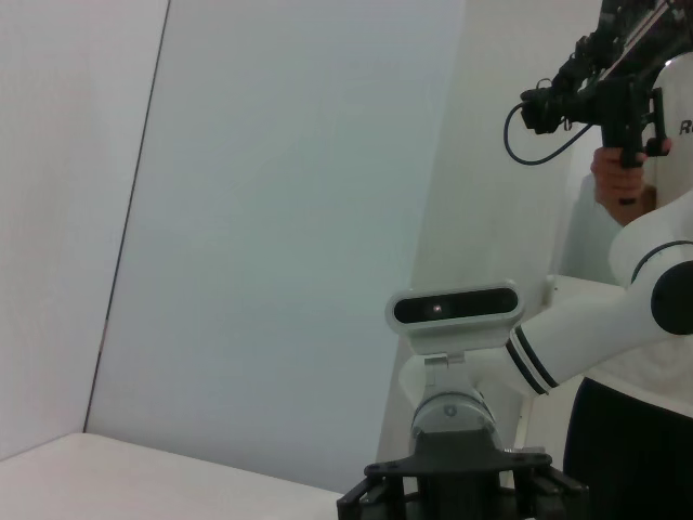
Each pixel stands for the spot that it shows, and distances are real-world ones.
| the spot at 204,233 ↔ the spot at 369,103 distance | 0.28 m |
| d(the spot at 62,222, the spot at 99,130) | 0.12 m |
| the spot at 62,222 range from camera | 0.74 m |
| distance from camera to the spot at 204,233 | 0.88 m |
| the spot at 278,384–the spot at 434,231 distance | 1.01 m |
| which farther the spot at 278,384 or the spot at 434,231 | the spot at 434,231 |
| measured depth of the spot at 369,103 | 0.88 m |
| the spot at 443,96 depth value | 0.88 m |
